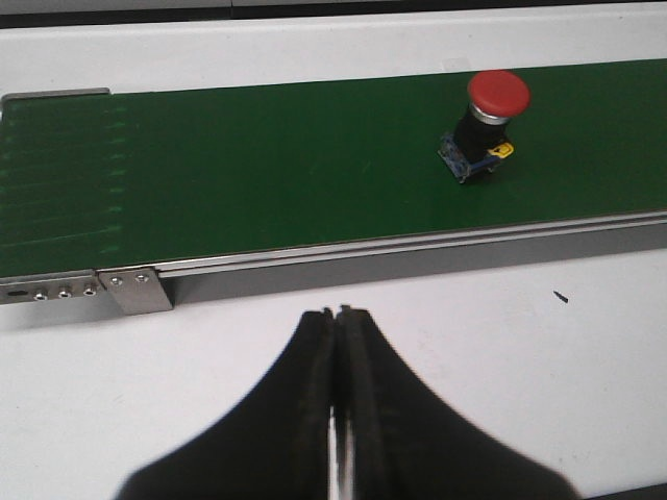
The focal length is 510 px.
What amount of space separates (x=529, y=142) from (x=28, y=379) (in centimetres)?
39.5

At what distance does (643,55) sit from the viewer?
0.56 meters

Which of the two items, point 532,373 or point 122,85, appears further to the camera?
point 122,85

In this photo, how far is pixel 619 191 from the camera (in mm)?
374

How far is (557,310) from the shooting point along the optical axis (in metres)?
0.40

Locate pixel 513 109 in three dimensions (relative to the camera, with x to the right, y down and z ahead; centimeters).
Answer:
(10.9, -7.1, 31.2)

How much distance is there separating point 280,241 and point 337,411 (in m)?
0.23

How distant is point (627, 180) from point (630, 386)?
15.0 centimetres

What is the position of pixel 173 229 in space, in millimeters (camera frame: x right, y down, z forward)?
(-105, 2, 335)

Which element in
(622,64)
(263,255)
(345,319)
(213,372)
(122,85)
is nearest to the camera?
(345,319)

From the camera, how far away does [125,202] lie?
343 mm

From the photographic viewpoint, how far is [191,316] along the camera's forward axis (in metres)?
0.38

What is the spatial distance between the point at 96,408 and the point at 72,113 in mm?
210

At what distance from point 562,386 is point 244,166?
0.910ft

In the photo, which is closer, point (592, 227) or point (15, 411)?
point (15, 411)

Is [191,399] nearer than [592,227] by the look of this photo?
Yes

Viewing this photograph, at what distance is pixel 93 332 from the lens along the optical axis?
1.203 ft

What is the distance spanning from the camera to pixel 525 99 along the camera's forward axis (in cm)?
31.5

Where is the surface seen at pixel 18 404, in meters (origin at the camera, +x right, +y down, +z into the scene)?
(-0.208, 0.117, 0.339)

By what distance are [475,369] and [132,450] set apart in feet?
0.78

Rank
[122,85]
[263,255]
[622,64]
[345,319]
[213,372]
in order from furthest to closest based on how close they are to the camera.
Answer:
[122,85], [622,64], [213,372], [263,255], [345,319]

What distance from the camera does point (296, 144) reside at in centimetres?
37.8

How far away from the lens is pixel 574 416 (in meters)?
0.36
